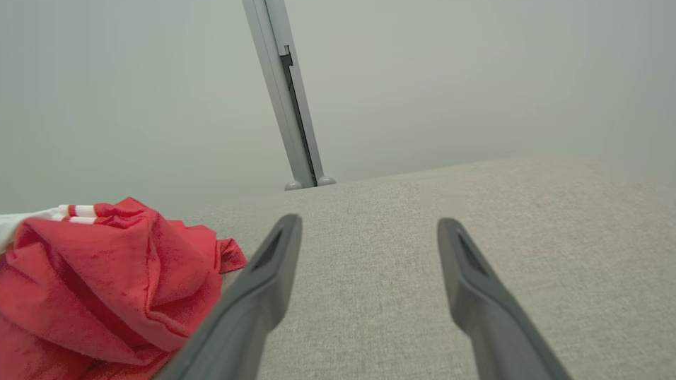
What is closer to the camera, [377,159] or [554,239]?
[554,239]

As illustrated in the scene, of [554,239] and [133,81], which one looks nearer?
[554,239]

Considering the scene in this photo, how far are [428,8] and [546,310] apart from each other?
521mm

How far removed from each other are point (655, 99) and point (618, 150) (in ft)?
0.357

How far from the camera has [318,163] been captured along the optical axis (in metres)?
0.710

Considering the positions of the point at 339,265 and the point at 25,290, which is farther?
the point at 339,265

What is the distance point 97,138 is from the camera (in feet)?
2.344

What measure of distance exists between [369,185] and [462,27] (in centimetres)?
35.6

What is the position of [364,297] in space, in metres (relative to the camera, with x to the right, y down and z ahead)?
(0.018, 0.075, 0.237)

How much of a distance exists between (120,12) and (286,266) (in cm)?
69.4

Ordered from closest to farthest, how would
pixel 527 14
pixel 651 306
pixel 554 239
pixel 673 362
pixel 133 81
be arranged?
1. pixel 673 362
2. pixel 651 306
3. pixel 554 239
4. pixel 527 14
5. pixel 133 81

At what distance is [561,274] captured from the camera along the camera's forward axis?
0.220m

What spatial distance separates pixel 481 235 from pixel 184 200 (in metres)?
0.660

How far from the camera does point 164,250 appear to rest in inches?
7.49

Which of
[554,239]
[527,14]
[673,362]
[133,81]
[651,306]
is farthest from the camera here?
[133,81]

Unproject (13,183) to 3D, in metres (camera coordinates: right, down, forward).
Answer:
(-0.687, -0.012, 0.777)

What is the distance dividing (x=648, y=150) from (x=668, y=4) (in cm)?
26.5

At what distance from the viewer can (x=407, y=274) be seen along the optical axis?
249mm

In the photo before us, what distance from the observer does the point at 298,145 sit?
2.298 feet

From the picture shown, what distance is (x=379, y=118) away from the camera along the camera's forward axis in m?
0.655

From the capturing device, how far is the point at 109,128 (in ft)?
2.305

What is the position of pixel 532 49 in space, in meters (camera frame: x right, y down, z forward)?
(0.335, -0.243, 0.574)

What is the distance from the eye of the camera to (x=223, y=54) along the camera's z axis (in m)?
0.626
